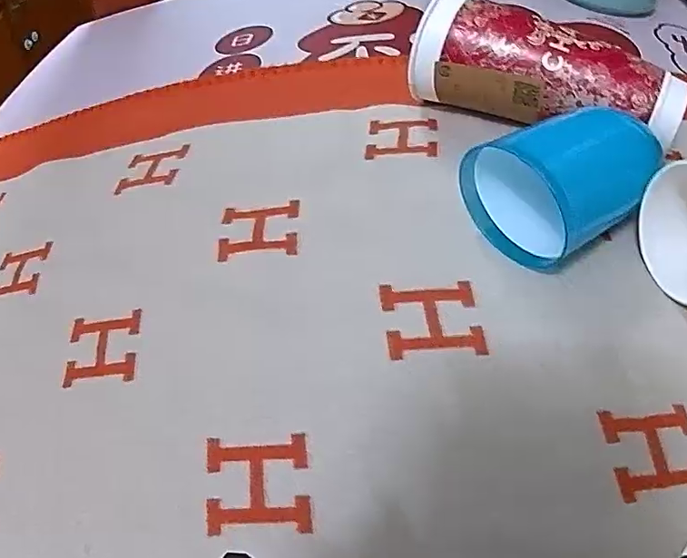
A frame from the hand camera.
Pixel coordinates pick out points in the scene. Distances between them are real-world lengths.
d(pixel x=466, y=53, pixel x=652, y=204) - 0.149 meters.
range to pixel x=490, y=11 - 0.328 meters.
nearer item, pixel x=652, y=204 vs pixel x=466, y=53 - Pixel x=652, y=204.
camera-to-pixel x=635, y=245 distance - 0.289 meters.
